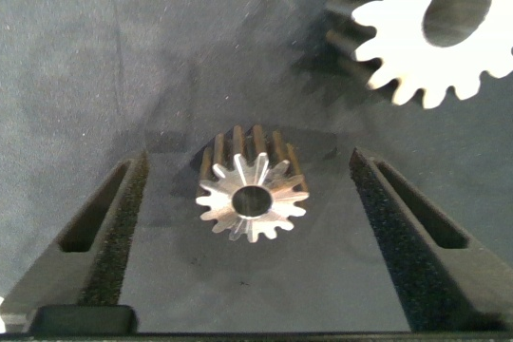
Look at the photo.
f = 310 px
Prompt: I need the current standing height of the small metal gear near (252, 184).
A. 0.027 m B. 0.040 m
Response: A.

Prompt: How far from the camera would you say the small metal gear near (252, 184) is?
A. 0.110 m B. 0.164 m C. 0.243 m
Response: A.

